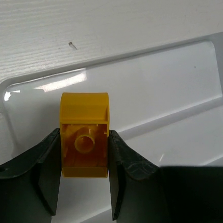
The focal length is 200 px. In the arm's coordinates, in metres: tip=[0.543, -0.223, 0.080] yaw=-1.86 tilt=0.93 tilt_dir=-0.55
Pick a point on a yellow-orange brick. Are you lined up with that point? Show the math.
Yellow-orange brick: at (85, 107)
Where the gripper would land, going straight down: (85, 134)
Error right in the image ≈ -0.005 m
Error up in the image ≈ 0.019 m
Image right, in the arm's axes = (cos(yaw), sin(yaw)) = (cos(-1.86), sin(-1.86)) = (-0.285, -0.958)
Image up, in the arm's axes = (-sin(yaw), cos(yaw)) = (0.958, -0.285)
Move = error right · image right + error up · image up = -0.005 · (-0.285, -0.958) + 0.019 · (0.958, -0.285) = (0.020, -0.001) m
New position = tip + move = (0.543, -0.223) + (0.020, -0.001) = (0.563, -0.224) m
Distance to move = √(0.020² + (-0.001)²) = 0.02002 m
Lined up (within 0.02 m)? 0.02002 ≥ 0.02, so no
